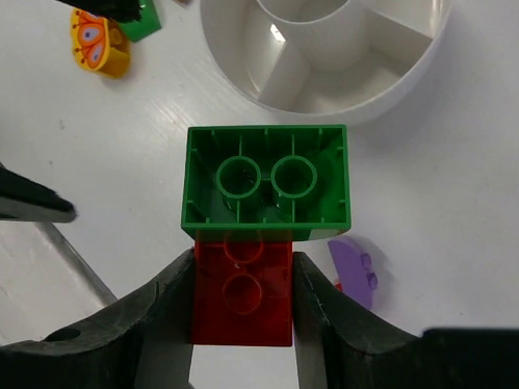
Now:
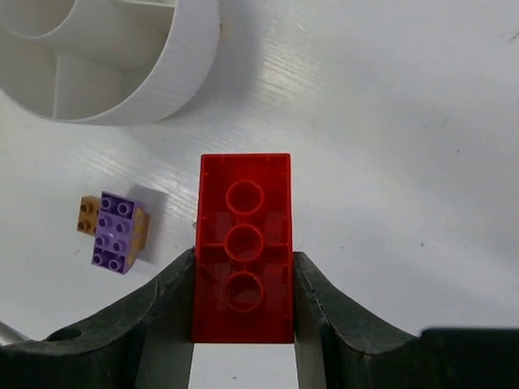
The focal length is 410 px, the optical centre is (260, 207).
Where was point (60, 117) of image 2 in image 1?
[262, 100]
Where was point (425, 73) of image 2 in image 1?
out of view
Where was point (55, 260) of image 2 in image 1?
[158, 220]
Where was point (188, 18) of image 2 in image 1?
[433, 51]
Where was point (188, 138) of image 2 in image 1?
hidden
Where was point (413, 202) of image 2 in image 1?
out of view
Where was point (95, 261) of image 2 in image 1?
hidden
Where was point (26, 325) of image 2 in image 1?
[105, 270]
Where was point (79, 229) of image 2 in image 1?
hidden
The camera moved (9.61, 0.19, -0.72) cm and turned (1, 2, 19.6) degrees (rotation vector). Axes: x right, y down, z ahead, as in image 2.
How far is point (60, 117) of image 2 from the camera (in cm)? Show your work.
In image 1: (262, 100)
Lens distortion: small
Without the rotation = (262, 100) rotated by (-1, -2, -19.6) degrees = (213, 115)
Shift in x = 213 - 60 = 153 px
Pixels from centre = 213 - 260 = -47 px
Depth = (focal length * move right - pixels from centre * move ahead) / shift = (410 * 9.61 - (-47) * (-0.72)) / 153 = (3940.1 - 33.84) / 153 = 3906.26 / 153 = 25.5 cm
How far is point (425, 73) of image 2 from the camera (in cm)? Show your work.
In image 1: out of view, so can't triangulate
Depth ≈ 28.2 cm
